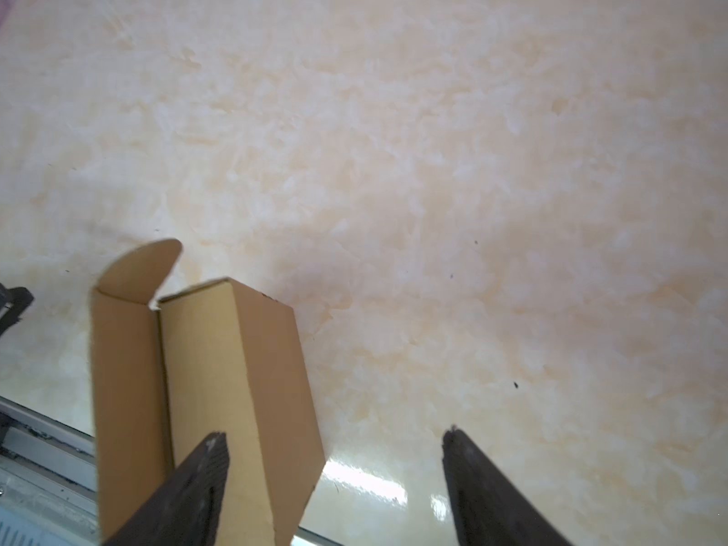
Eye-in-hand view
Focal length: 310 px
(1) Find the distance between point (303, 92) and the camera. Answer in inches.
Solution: It's 15.4 in away.
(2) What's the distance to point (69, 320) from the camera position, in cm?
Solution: 34.3 cm, roughly.
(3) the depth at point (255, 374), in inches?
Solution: It's about 7.2 in away.
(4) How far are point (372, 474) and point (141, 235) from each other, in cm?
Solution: My estimate is 37.5 cm.
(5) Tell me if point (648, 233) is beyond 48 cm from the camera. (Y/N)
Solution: N
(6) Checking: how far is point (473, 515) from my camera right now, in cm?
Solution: The depth is 8.0 cm.
